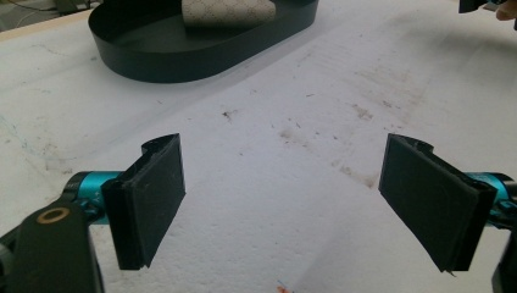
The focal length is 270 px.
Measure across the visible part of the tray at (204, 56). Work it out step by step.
Actual span ~ 18.4 cm
Opposite edges: (95, 41), (278, 41)
Span in pixels = 278 - 95 = 183 px
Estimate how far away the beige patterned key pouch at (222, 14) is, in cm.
31.2
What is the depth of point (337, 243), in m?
0.149
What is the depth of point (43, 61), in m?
0.252
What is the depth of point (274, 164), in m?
0.185
